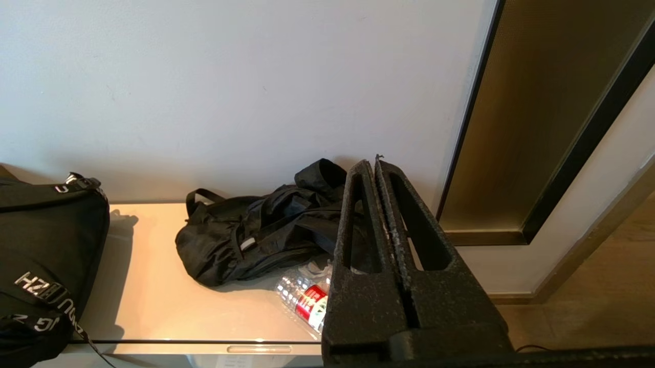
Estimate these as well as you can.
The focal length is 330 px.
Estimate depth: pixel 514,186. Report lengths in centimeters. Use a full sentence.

In camera coordinates, pixel 514,186 has a depth of 83.0 centimeters.

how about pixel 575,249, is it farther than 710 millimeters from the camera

yes

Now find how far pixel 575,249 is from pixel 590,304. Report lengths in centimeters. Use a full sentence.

The Euclidean distance from pixel 590,304 to pixel 575,249 measures 58.1 centimeters.

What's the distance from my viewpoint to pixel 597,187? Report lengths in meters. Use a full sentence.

In this image, the depth of pixel 597,187 is roughly 0.796 meters.

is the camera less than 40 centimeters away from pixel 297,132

no

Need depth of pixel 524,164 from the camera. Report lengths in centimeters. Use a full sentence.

Relative to the camera, pixel 524,164 sits at a depth of 76.8 centimeters.

